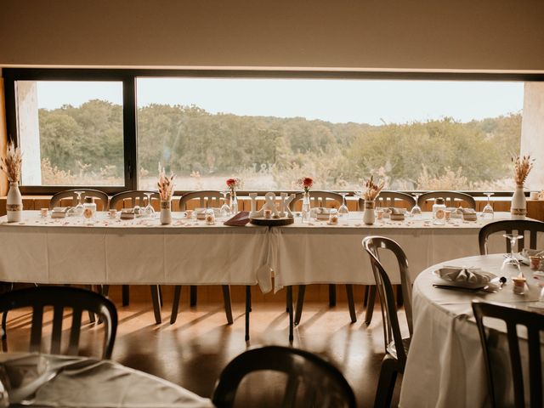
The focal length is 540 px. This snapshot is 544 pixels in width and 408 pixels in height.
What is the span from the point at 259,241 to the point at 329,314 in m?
1.13

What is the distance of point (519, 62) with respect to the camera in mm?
5430

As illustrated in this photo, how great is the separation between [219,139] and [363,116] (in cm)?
155

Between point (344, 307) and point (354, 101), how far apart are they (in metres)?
2.25

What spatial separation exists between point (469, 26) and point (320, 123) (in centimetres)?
176

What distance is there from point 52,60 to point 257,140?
2199 millimetres

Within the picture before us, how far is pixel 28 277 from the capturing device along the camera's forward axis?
3.90m

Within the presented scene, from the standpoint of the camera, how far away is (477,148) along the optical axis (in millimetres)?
5789

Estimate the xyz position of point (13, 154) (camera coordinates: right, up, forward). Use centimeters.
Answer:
(-196, 38, 410)

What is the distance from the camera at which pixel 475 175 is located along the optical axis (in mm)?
5832

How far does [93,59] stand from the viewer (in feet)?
17.6

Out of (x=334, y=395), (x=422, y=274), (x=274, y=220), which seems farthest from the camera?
(x=274, y=220)

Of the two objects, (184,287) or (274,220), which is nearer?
(274,220)

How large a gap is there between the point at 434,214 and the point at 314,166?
185 centimetres

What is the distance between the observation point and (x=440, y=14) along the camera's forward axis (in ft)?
17.6

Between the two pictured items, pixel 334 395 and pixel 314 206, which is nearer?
pixel 334 395

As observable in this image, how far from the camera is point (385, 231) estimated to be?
393 centimetres

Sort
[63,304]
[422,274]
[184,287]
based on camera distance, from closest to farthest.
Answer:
1. [63,304]
2. [422,274]
3. [184,287]

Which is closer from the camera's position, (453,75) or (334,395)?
(334,395)

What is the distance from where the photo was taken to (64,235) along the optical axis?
153 inches

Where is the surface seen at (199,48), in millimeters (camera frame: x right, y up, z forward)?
(-721, 1548, 5375)

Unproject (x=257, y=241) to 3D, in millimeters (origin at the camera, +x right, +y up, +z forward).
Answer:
(-100, -269, 3852)

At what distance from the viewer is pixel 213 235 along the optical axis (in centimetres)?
386
